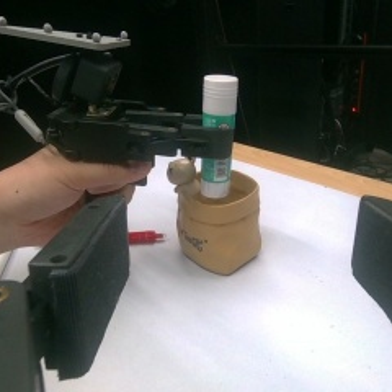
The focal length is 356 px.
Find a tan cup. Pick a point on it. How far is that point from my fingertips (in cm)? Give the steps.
Where the fingertips would meet: pixel (231, 223), depth: about 11.2 cm
Tan cup: pixel (221, 224), depth: about 30.7 cm
Forward = object depth - fingertip depth = 30.7 - 11.2 = 19.5 cm
Right of the fingertips: about 0.7 cm
Down from the fingertips: about 1.6 cm
Total distance = sqrt(forward^2 + right^2 + down^2) = sqrt(19.5^2 + 0.7^2 + 1.6^2) = 19.6 cm
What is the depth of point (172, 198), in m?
0.48
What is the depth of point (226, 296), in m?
0.31
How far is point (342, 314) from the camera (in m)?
0.28
